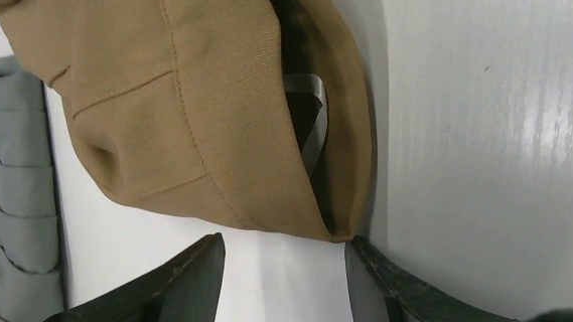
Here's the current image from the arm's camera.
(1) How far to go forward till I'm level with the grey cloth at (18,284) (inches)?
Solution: The grey cloth at (18,284): 3.0 in.
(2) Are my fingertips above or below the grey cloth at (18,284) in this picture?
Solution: The fingertips appear above the grey cloth at (18,284) in the picture.
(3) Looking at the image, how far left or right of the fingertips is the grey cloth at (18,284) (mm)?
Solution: Maybe 241 mm left.
